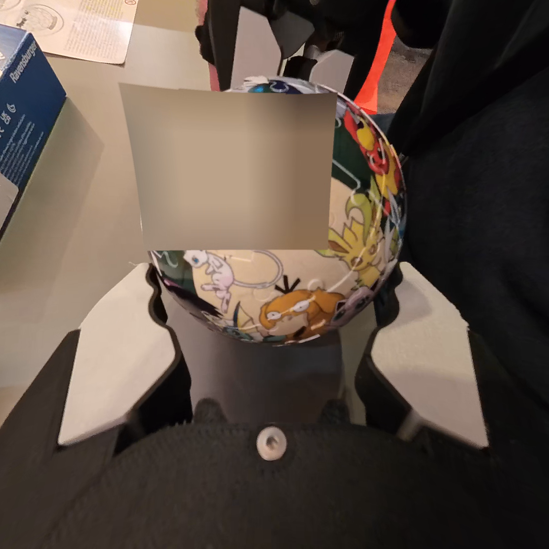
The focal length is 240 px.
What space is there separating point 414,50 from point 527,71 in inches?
91.00

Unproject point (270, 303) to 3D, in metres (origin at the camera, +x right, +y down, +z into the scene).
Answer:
(-0.001, 0.009, 0.077)

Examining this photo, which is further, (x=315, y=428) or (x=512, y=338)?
(x=512, y=338)

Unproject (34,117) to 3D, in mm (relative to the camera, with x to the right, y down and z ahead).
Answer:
(-188, -123, 190)

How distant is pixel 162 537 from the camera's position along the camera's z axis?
0.038 metres

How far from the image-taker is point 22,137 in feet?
0.596

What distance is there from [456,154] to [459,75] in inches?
1.75

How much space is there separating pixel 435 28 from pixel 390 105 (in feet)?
5.083

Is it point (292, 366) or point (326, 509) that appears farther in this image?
point (292, 366)

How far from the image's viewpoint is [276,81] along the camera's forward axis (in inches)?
3.24

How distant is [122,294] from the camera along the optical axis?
0.095 metres

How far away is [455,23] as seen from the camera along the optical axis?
143 mm

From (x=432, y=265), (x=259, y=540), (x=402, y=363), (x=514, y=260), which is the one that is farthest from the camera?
(x=432, y=265)

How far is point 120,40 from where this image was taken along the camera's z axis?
0.260 metres

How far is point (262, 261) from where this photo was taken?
73 millimetres

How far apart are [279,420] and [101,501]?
141 millimetres

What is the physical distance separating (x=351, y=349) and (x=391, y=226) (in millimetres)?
134

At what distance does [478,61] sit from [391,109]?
1.652 metres

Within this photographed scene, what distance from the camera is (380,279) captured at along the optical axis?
88 mm

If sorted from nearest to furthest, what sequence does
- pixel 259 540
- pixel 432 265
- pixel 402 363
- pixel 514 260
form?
pixel 259 540 < pixel 402 363 < pixel 514 260 < pixel 432 265

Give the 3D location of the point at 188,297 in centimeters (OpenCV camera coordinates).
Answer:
(-3.0, 0.8, 8.5)

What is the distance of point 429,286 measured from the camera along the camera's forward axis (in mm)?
99
